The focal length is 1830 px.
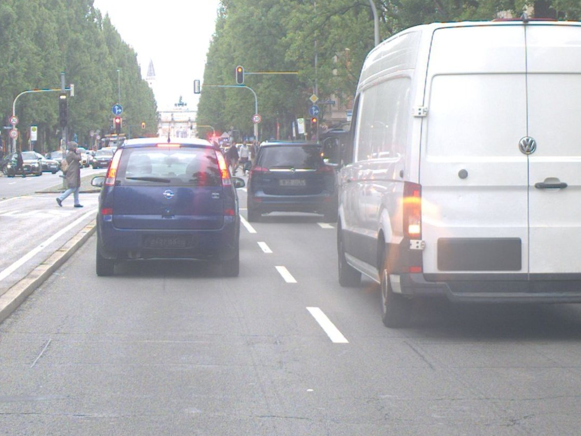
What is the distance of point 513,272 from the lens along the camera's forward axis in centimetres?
1435

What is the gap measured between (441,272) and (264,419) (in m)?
4.11

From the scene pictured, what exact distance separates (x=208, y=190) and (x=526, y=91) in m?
7.06

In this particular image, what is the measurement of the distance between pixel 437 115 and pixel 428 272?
1.22 meters

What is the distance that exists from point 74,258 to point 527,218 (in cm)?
972

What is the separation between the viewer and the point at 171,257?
21571 mm

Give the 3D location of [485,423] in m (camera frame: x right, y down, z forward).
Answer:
(1.09, 1.15, 10.42)

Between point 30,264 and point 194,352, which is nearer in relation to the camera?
point 194,352

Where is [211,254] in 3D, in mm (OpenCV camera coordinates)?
(-921, 422, 21465)

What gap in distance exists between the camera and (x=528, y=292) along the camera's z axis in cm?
1434

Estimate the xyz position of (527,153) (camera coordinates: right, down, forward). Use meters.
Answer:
(1.84, -0.50, 14.34)

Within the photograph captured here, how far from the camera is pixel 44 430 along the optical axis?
32.2 feet

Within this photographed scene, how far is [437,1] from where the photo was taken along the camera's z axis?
2616 inches

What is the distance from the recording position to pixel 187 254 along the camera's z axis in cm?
2122

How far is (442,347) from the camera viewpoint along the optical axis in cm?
1413

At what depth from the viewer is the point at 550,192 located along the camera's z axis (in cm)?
1436

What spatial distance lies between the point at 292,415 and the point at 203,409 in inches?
21.2

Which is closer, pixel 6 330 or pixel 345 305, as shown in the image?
pixel 6 330

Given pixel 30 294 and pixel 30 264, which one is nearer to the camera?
pixel 30 294

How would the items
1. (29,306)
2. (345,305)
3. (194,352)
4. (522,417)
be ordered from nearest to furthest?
(522,417) → (194,352) → (29,306) → (345,305)

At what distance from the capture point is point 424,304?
15158mm

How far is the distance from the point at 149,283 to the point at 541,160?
6.95m

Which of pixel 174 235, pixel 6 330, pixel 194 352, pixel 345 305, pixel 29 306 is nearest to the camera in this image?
pixel 194 352
